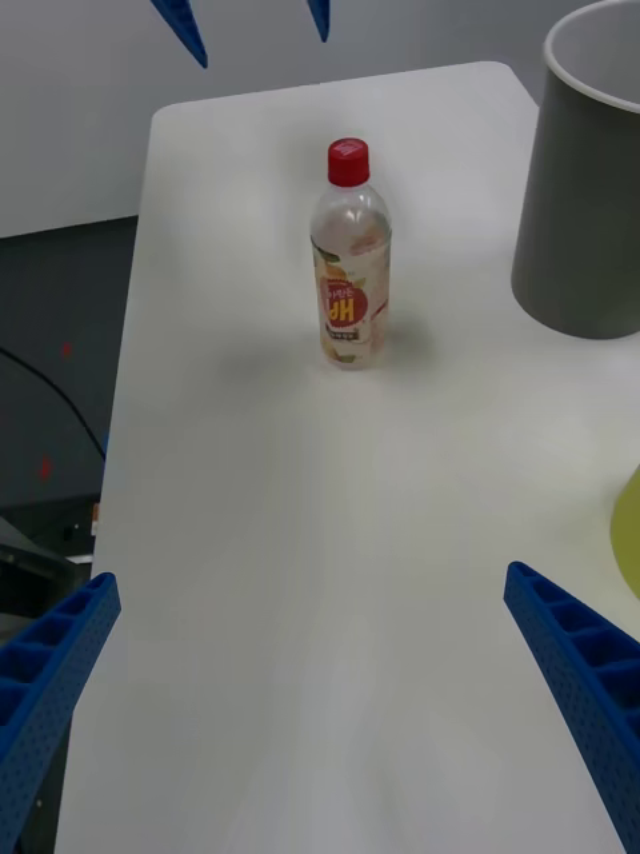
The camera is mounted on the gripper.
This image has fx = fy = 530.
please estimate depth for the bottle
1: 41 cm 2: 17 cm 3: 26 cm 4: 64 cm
1
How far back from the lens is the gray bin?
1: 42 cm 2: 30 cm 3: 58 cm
1
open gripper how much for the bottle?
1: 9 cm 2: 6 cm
2
